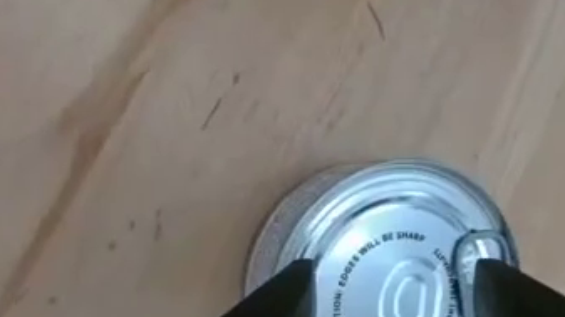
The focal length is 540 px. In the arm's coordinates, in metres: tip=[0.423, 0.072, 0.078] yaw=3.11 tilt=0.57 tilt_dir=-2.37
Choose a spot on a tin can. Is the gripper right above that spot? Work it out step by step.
Tin can: pixel (396, 225)
Where the gripper would land: (327, 264)
Offset right in the picture: about 0.020 m
Offset up in the picture: about 0.010 m
Picture right, in the arm's axes = (cos(yaw), sin(yaw)) = (cos(3.11), sin(3.11)) = (-1.000, 0.032)
Picture up, in the arm's axes = (-sin(yaw), cos(yaw)) = (-0.032, -1.000)
Move = offset right * picture right + offset up * picture up = 0.020 * (-1.000, 0.032) + 0.010 * (-0.032, -1.000) = (-0.020, -0.009) m
New position = tip + move = (0.423, 0.072) + (-0.020, -0.009) = (0.403, 0.063) m
Distance to move = sqrt((-0.020)^2 + (-0.009)^2) = 0.022 m
Lined up (within 0.02 m)? 0.022 >= 0.02, so no
